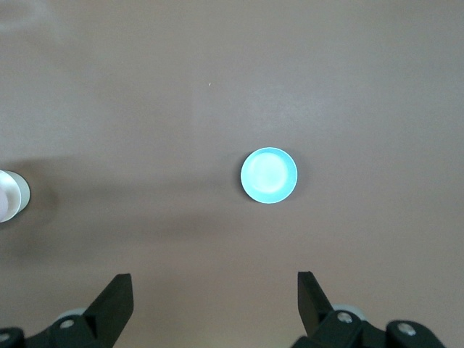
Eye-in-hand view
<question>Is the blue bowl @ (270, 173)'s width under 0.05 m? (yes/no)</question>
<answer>no</answer>
